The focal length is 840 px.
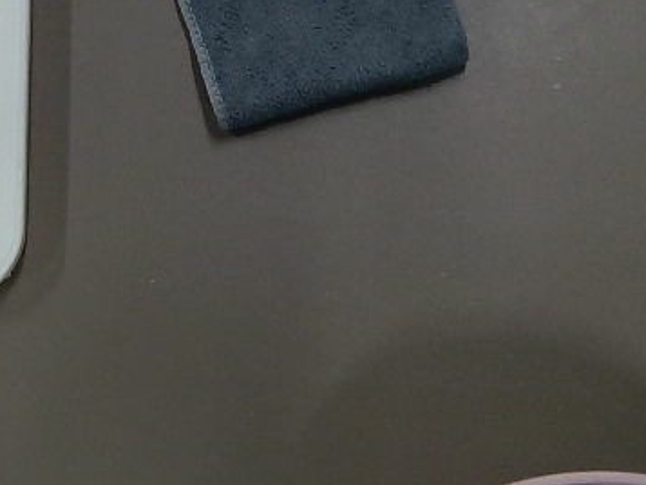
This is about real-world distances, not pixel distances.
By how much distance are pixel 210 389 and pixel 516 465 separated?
0.140 meters

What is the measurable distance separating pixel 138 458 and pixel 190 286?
0.083 meters

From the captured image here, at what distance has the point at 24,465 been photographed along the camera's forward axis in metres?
0.384

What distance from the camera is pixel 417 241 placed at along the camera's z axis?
15.38 inches

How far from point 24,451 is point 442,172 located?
0.773 ft

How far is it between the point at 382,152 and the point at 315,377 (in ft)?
0.357

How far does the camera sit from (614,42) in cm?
39.7

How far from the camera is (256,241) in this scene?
1.288ft

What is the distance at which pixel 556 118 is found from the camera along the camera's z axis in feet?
1.294

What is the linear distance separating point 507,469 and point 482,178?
0.428 feet

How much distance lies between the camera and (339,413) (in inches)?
15.09

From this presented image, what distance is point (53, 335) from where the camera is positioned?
0.390 meters

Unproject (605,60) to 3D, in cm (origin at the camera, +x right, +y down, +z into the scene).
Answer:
(12.8, -8.3, 39.6)

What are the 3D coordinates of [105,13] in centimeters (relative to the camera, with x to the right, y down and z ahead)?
(-10.7, -11.4, 40.6)

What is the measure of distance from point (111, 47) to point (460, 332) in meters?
0.215

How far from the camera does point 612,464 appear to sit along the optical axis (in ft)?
1.241

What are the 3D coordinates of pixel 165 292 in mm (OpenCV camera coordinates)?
(-74, 24, 391)

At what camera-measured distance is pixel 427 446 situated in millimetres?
381
